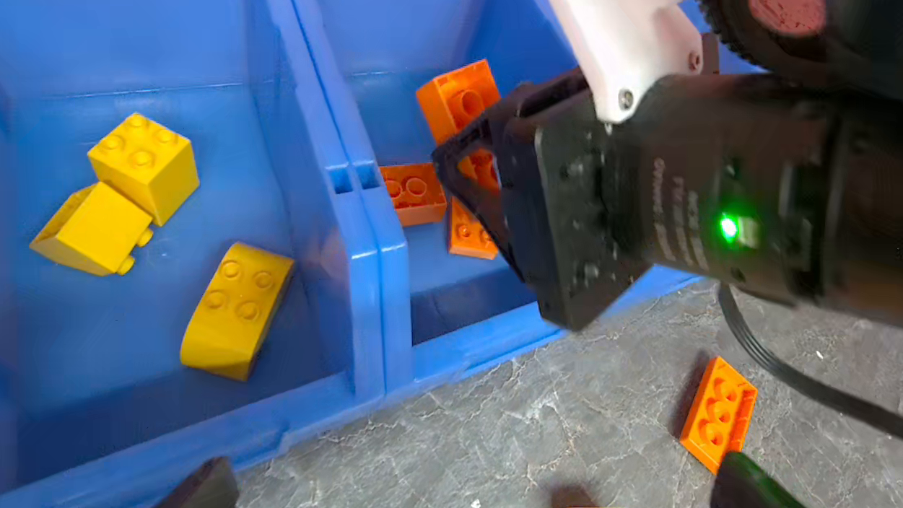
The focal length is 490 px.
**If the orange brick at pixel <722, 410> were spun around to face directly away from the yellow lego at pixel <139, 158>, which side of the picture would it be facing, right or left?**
right

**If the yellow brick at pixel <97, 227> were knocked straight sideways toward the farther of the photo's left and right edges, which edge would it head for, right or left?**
right

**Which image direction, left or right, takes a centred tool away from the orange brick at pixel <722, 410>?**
left

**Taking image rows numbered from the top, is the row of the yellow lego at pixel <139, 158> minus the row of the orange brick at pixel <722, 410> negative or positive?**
negative

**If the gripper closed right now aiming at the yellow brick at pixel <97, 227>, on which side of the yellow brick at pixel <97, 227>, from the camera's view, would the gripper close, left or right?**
right

